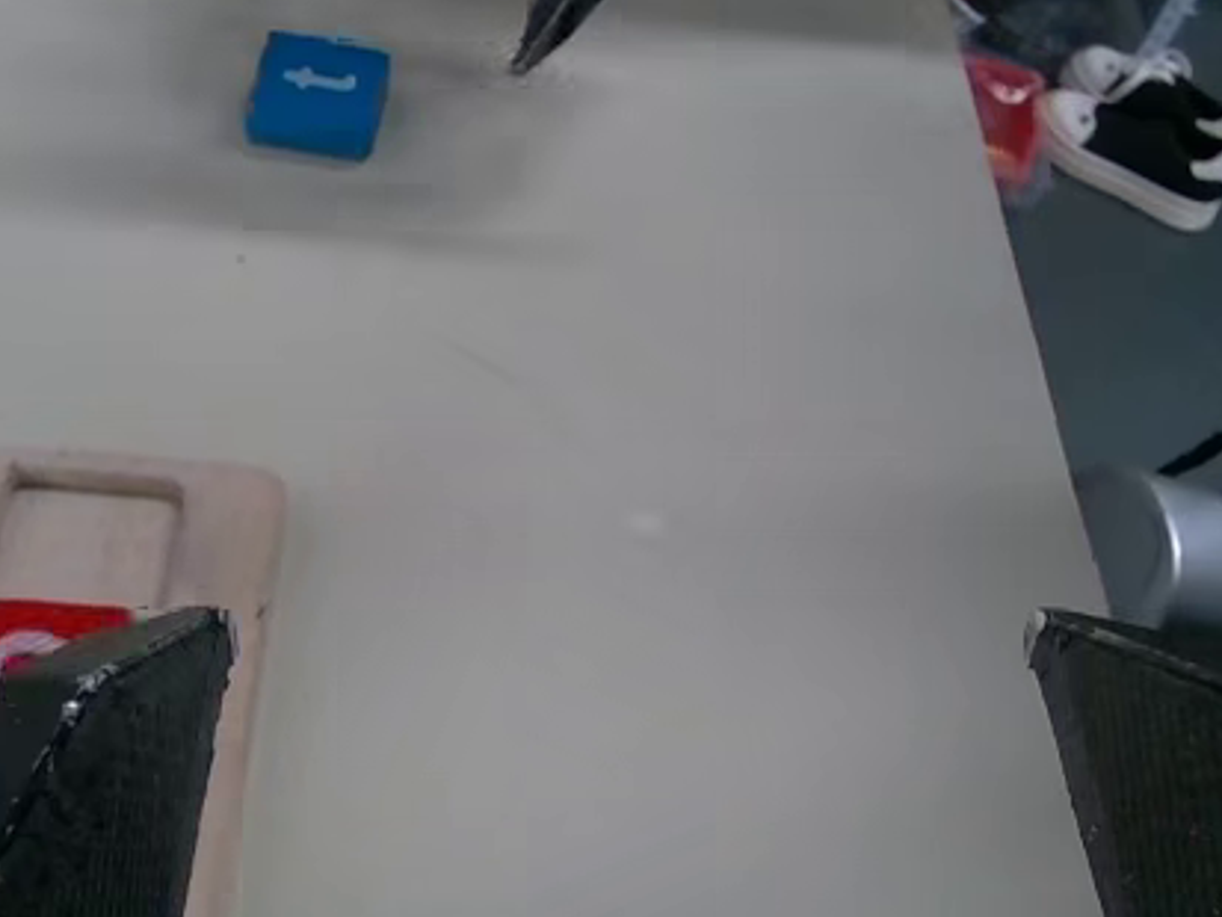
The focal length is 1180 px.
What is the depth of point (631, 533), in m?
0.22
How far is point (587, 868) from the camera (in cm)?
18.2
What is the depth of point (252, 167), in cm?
25.6
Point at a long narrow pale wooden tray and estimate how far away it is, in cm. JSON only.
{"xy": [102, 530], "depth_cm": 20.1}
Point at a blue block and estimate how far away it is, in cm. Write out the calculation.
Position in the image: (321, 90)
Edges: (256, 83), (384, 109)
Apparent size = √((384 - 256)² + (109 - 83)²) = 131 px
True size ≈ 2.9 cm
Distance from the camera = focal length · true size / apparent size = 1180 · 2.9 / 131 = 26.1 cm
